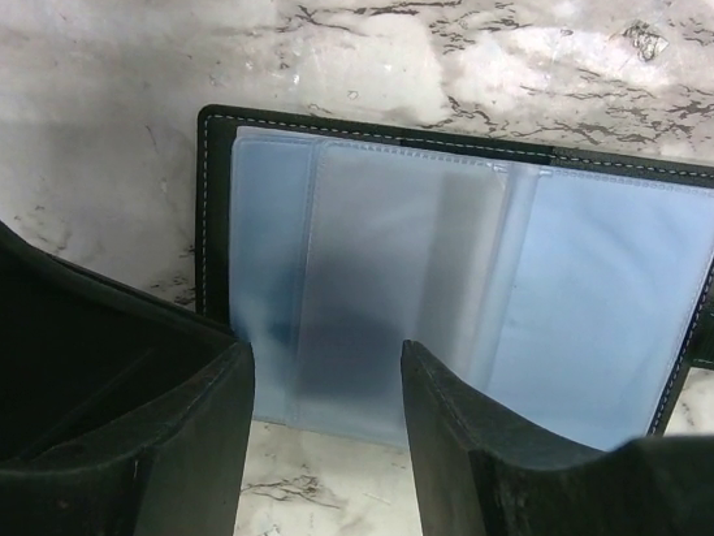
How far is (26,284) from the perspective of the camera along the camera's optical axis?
0.327 ft

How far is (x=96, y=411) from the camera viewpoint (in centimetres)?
11.6

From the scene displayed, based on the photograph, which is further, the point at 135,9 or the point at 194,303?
the point at 194,303

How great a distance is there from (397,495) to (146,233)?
0.424 ft

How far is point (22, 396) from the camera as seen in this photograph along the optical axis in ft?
0.339

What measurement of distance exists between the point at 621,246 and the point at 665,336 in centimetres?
3.3

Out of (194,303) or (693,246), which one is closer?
(693,246)

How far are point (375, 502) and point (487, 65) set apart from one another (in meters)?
0.155

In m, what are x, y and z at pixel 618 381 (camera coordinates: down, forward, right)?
(0.035, 0.157, 0.081)

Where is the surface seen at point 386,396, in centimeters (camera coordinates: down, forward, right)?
(4.1, 16.2, 1.0)

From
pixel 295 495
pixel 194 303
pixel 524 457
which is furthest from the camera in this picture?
pixel 295 495

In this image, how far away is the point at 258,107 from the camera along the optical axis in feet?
0.495

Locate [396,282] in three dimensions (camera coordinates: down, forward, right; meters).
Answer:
(0.005, 0.152, 0.011)

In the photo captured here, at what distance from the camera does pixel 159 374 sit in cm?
13.5

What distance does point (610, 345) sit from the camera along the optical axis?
15.5 cm

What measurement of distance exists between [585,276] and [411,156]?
62 millimetres

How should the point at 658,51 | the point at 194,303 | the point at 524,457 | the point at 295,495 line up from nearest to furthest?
the point at 524,457 < the point at 658,51 < the point at 194,303 < the point at 295,495

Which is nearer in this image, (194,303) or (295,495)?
(194,303)

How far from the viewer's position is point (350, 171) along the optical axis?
144mm

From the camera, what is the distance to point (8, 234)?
92 mm

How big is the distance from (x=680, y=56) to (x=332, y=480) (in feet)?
0.571

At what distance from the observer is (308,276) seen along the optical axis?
0.153 m

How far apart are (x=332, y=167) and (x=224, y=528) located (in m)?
0.095
